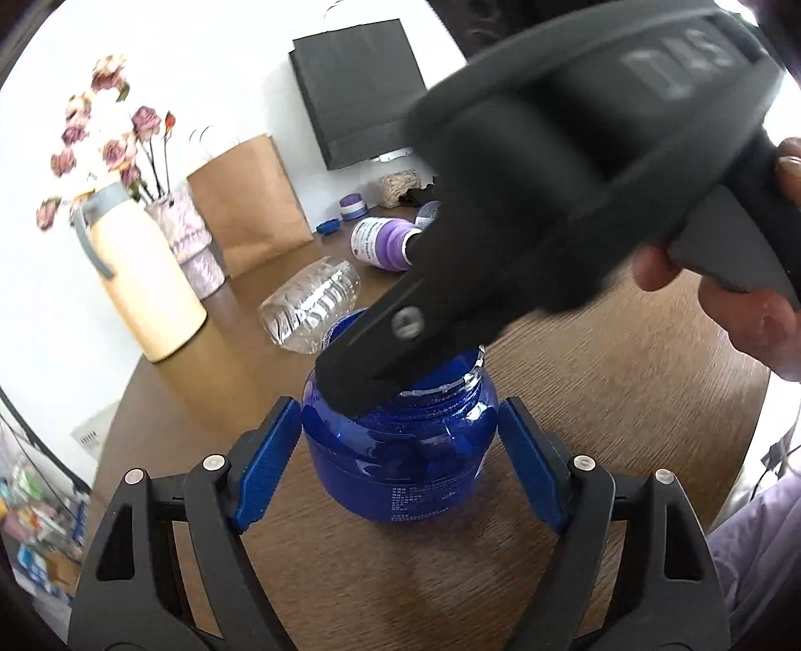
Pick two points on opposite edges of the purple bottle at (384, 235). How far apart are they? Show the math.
Actual size ≈ 5.8 cm
Edges: (376, 266), (390, 217)
Size in the image = √((390 - 376)² + (266 - 217)²) = 51 px
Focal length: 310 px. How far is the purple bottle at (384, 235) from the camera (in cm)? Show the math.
Distance from the camera = focal length × actual size / size in the image = 310 × 5.8 / 51 = 35.3 cm
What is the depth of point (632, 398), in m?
0.146
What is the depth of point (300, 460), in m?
0.185
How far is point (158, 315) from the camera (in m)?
0.361
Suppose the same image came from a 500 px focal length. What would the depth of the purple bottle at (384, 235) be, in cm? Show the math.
Distance from the camera = focal length × actual size / size in the image = 500 × 5.8 / 51 = 56.9 cm
